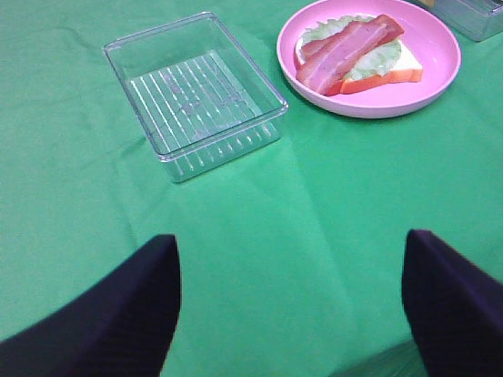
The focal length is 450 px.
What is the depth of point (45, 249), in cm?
39.3
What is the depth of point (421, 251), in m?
0.105
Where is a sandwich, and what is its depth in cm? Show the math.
Position in the image: (352, 54)
Edges: (296, 63), (404, 44)
Size in pixels = √((404 - 296)² + (63 - 44)²) = 110 px
Physical size ≈ 13.0 cm
Depth = focal length · physical size / size in pixels = 450 · 13.0 / 110 = 53.2 cm
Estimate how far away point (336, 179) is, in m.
0.438
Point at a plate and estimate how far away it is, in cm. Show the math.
Position in the image: (427, 37)
Edges: (277, 56), (460, 56)
Size in pixels = 460 - 277 = 183 px
Physical size ≈ 20.7 cm
Depth = focal length · physical size / size in pixels = 450 · 20.7 / 183 = 50.9 cm
